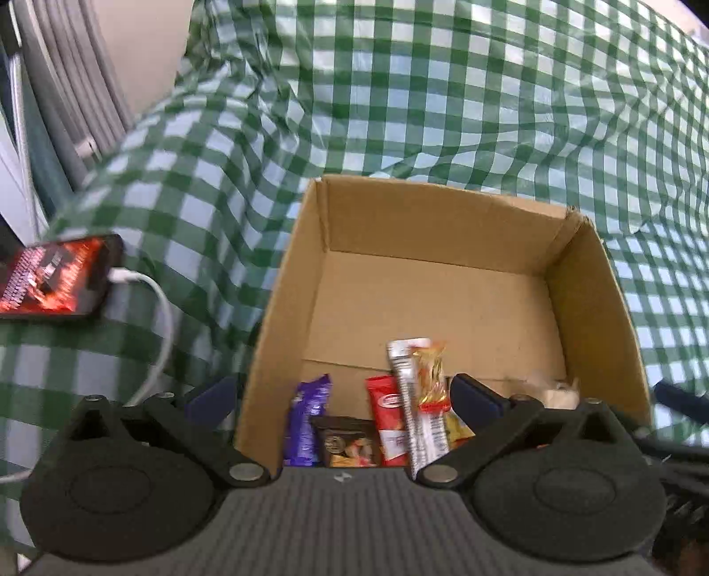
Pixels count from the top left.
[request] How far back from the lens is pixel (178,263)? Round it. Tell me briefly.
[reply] Estimated at 25 cm.
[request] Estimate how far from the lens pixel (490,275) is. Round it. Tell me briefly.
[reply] It's about 35 cm away.
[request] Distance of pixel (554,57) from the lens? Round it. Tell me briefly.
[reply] It's 35 cm away.
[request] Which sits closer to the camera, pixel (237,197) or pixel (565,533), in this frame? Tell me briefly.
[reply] Pixel (565,533) is in front.
